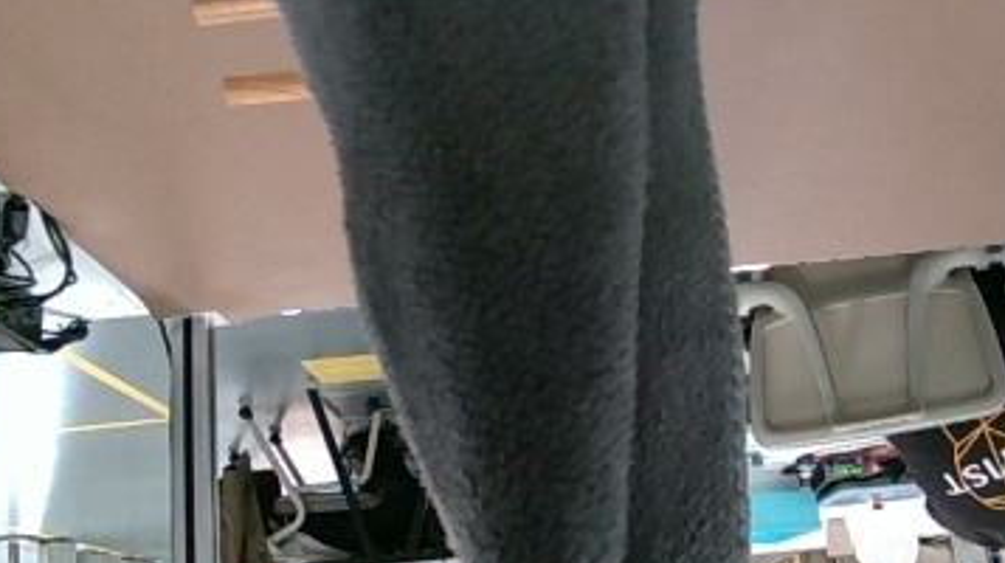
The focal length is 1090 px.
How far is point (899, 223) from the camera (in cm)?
115.6
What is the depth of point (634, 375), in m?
0.158
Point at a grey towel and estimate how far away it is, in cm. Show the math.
Pixel: (513, 263)
Opposite edges: (359, 285), (721, 212)
Span in the image = √((721 − 359)² + (285 − 212)²) = 369 px
Physical span ≈ 5.6 cm
Depth = focal length × physical span / span in the image = 1090 × 5.6 / 369 = 16.5 cm
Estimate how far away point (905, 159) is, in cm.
100.8
